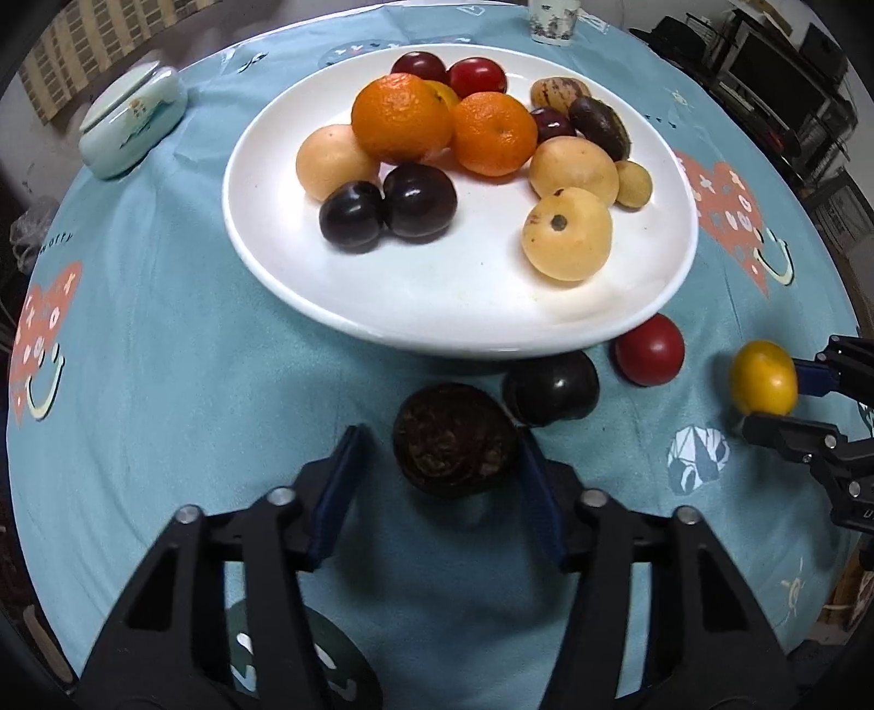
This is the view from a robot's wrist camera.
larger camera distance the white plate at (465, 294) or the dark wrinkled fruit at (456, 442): The white plate.
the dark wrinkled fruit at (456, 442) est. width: 4.0 cm.
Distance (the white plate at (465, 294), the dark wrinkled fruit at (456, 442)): 6.0 cm.
